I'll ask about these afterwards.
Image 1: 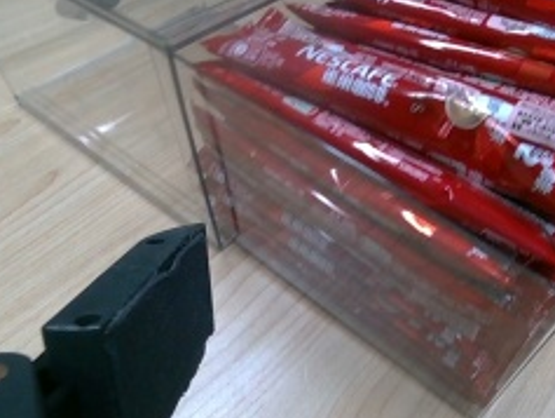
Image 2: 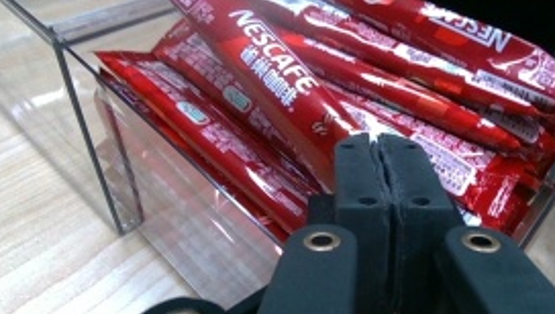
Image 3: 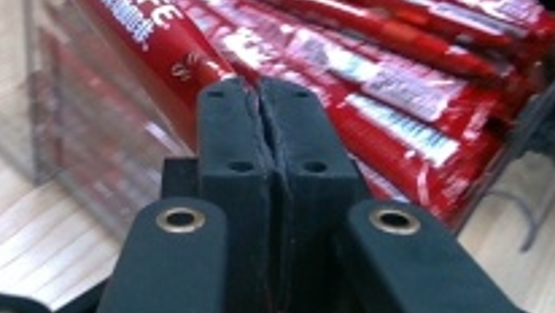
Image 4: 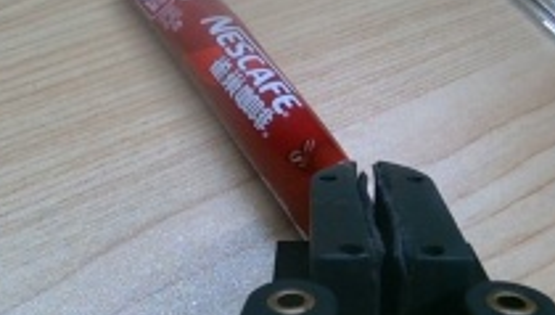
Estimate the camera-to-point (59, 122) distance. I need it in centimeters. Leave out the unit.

13.9

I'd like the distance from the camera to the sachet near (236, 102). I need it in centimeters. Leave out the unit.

11.8

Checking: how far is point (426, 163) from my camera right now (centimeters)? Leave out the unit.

14.1

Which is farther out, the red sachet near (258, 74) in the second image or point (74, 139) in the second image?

point (74, 139) in the second image

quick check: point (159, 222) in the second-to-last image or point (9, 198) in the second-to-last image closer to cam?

point (159, 222) in the second-to-last image

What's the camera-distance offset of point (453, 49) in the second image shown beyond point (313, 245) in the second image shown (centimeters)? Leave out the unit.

10.2

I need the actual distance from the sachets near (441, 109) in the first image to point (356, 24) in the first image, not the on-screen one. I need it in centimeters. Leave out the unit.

7.5

